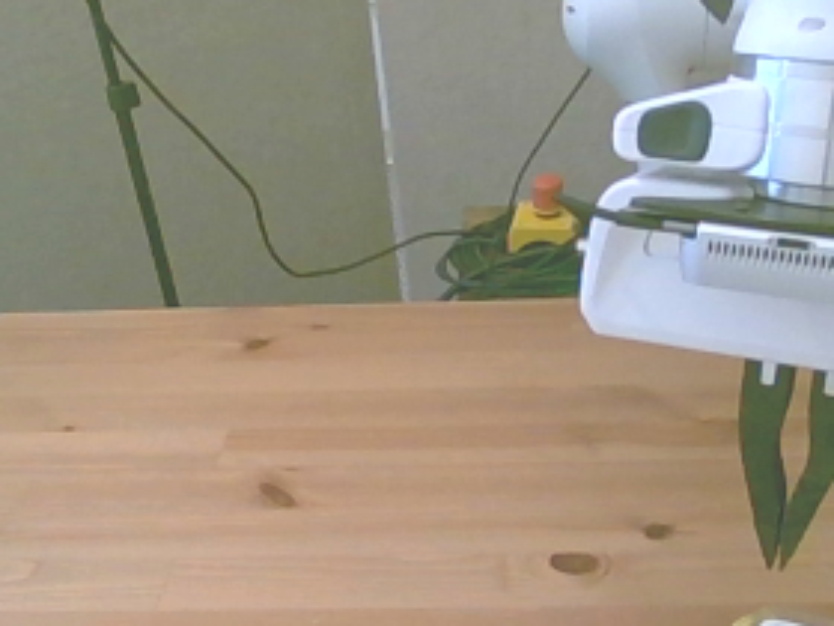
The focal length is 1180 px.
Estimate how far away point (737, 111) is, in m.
0.46
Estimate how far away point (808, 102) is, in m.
0.44
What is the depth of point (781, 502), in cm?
52.0
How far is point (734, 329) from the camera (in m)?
0.50
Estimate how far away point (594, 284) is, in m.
0.52
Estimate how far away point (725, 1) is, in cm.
50.0
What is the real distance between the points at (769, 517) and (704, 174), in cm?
15.5
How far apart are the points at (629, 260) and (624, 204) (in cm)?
2.6
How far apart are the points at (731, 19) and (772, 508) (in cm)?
21.7
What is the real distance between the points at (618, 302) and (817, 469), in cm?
11.3
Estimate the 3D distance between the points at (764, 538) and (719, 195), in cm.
15.7
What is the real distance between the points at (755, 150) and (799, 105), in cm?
2.4
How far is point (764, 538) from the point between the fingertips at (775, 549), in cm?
1.5
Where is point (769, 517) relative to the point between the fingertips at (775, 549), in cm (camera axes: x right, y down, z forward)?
-0.6, -1.7, -1.5
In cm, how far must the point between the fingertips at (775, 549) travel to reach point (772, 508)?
2.7
